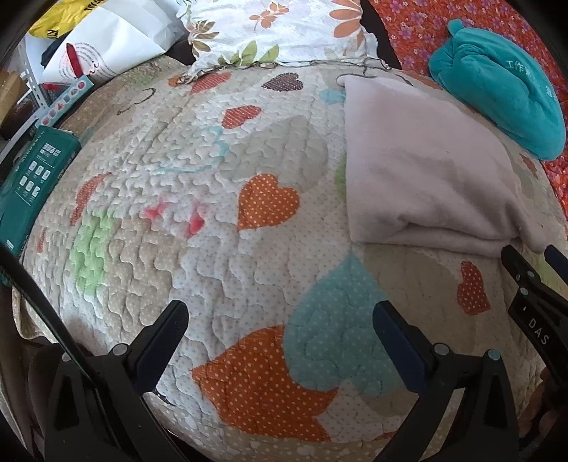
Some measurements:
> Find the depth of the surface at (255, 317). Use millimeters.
134
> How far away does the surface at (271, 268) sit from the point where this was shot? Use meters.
0.149
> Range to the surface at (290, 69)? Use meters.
0.322
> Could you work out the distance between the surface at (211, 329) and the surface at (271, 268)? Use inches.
2.3
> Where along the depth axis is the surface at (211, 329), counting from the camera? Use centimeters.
13.2
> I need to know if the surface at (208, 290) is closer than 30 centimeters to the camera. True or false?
true
